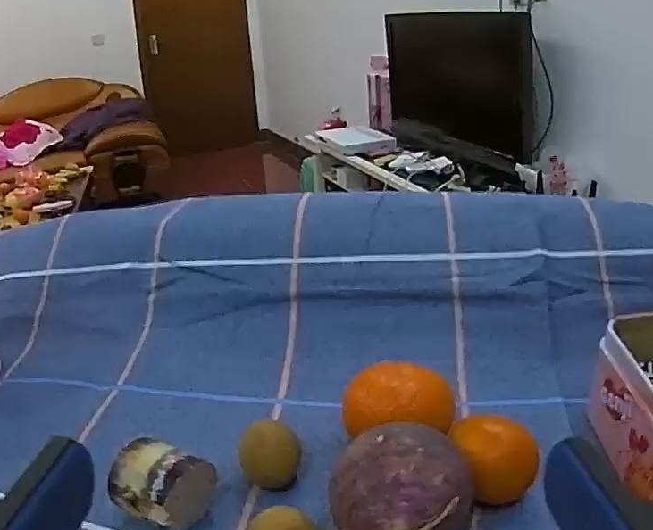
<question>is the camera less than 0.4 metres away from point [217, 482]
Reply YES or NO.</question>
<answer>YES.</answer>
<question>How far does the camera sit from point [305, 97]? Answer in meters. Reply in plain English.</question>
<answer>3.49 metres.</answer>
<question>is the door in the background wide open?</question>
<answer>no, it's shut.</answer>
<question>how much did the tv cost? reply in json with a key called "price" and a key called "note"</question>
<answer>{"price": null, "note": "can't tell what the tv cost from a photo"}</answer>
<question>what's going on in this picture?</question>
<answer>some fruit and other round items sit on a blue cloth with pink and white lines, between two dark gripper fingers, with a living room behind.</answer>
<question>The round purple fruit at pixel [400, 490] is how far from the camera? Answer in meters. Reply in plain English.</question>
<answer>The camera is 0.16 metres from the round purple fruit at pixel [400, 490].</answer>
